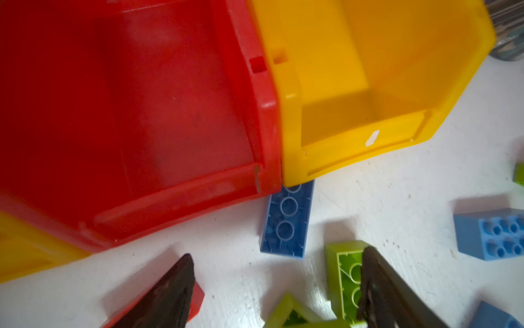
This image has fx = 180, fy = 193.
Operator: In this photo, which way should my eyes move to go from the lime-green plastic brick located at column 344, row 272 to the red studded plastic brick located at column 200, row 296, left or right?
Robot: Left
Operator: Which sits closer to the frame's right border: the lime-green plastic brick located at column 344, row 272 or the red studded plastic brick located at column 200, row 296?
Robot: The lime-green plastic brick
